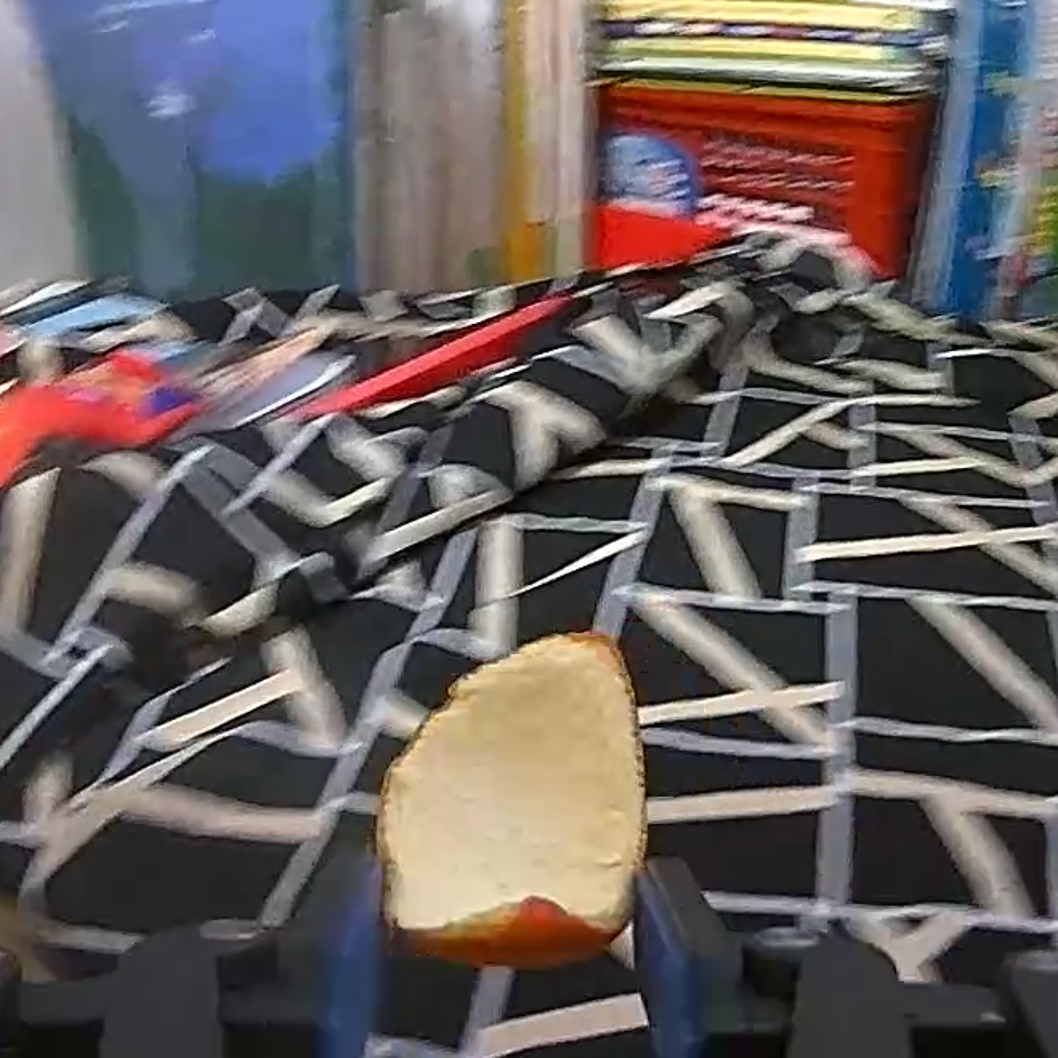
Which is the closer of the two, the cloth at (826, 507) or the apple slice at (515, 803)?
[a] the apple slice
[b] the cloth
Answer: a
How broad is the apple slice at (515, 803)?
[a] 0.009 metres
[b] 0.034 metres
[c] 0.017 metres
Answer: b
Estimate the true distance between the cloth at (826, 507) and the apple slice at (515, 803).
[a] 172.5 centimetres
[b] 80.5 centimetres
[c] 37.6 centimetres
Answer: c
